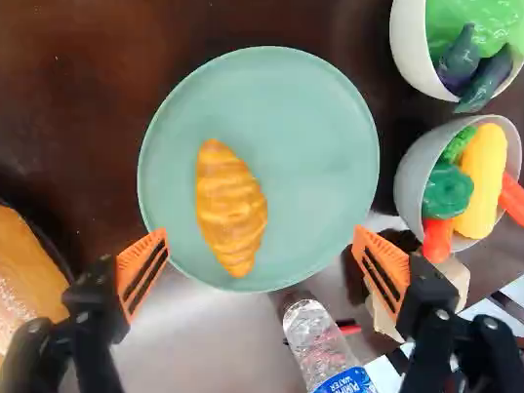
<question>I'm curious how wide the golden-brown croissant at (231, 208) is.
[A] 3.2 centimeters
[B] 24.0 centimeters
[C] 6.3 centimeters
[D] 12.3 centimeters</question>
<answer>[C] 6.3 centimeters</answer>
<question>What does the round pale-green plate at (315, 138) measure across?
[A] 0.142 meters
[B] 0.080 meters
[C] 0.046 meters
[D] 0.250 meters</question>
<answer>[D] 0.250 meters</answer>
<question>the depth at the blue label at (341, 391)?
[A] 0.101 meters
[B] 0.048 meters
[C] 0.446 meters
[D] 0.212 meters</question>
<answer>[D] 0.212 meters</answer>
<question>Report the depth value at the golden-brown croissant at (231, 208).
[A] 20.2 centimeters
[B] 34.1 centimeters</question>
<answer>[A] 20.2 centimeters</answer>
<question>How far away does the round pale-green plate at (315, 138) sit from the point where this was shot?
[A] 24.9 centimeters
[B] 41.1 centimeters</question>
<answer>[A] 24.9 centimeters</answer>
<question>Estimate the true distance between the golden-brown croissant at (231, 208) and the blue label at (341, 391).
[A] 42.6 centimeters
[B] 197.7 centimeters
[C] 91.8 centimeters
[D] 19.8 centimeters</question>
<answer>[D] 19.8 centimeters</answer>
